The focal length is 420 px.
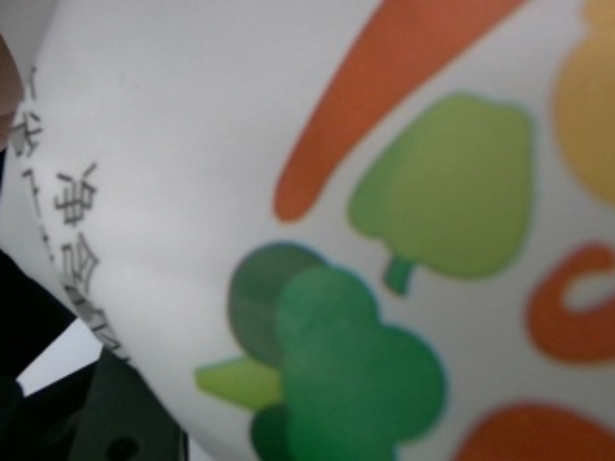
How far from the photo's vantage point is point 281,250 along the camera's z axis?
0.155 ft

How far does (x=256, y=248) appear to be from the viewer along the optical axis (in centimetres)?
4.8

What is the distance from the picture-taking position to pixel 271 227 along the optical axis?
4.8cm

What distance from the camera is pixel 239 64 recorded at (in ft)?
0.161

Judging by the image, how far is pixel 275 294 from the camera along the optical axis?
4.8cm

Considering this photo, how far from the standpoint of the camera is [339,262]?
4.6 centimetres

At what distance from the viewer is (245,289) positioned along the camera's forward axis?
0.049 meters
